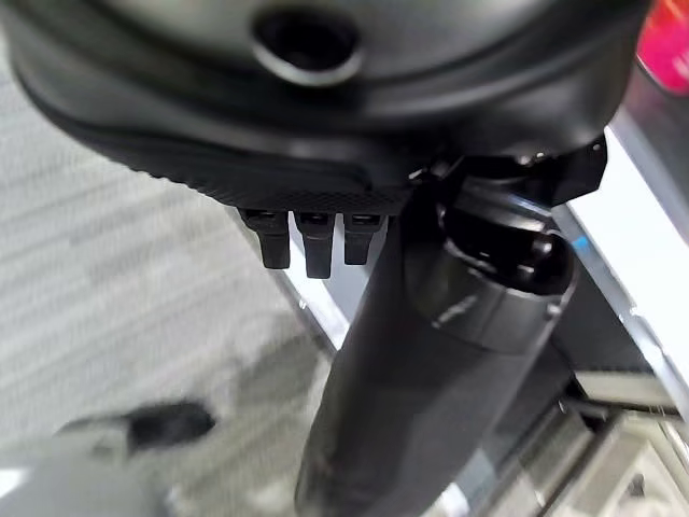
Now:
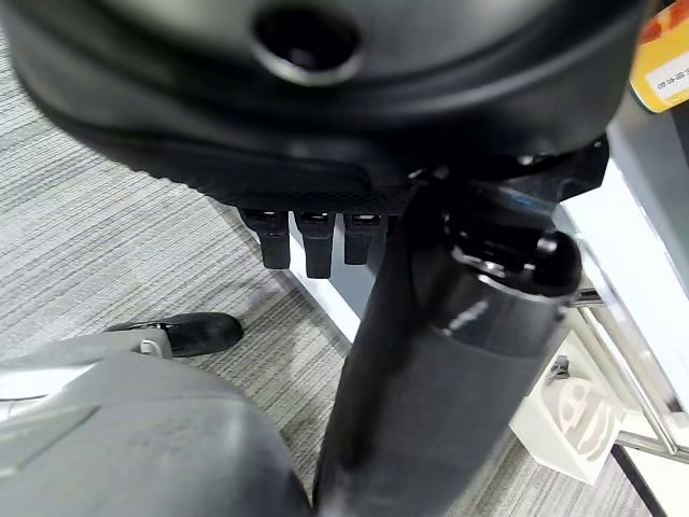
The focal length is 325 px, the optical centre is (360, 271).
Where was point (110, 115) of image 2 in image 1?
on the gripper
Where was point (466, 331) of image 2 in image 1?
on the gripper
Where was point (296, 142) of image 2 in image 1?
on the gripper
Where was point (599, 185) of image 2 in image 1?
on the gripper
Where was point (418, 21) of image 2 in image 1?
on the gripper
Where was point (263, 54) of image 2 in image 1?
on the gripper
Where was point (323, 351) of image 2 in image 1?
hidden
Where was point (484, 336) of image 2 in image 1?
on the gripper
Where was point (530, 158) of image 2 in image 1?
on the gripper
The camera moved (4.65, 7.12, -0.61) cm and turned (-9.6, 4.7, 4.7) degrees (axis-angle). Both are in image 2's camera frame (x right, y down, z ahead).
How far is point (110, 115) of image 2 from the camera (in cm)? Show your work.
Same point in image 1: it moves with the camera, so can't triangulate
Estimated depth ≈ 4.9 cm
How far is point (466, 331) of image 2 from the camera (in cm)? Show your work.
Same point in image 1: it moves with the camera, so can't triangulate
Estimated depth ≈ 5.7 cm
